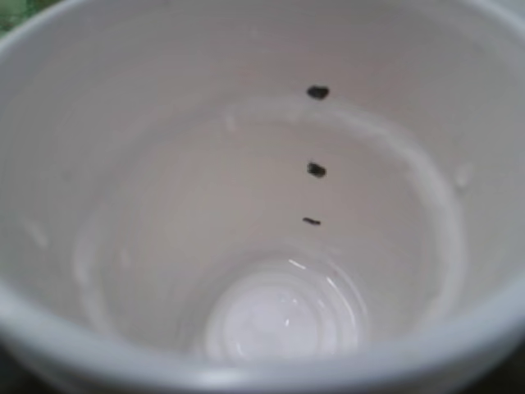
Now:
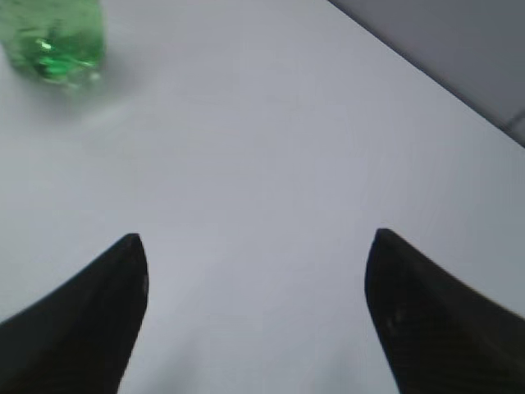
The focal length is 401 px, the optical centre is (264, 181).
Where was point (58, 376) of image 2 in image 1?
on the gripper
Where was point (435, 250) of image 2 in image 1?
out of view
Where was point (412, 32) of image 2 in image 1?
out of view
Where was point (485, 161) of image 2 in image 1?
out of view
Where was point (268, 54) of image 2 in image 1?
out of view
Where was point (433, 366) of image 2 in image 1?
on the gripper
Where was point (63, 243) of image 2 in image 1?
[194, 176]
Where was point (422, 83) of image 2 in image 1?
out of view
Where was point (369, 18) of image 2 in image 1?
out of view
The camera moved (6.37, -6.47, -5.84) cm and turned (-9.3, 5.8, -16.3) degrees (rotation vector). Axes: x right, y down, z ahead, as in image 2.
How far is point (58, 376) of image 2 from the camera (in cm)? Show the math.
Match in image 1: it moves with the camera, so can't triangulate
Depth by eye ≈ 6.7 cm
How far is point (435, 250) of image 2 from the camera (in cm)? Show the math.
Match in image 1: out of view, so can't triangulate
Depth by eye ≈ 24.4 cm
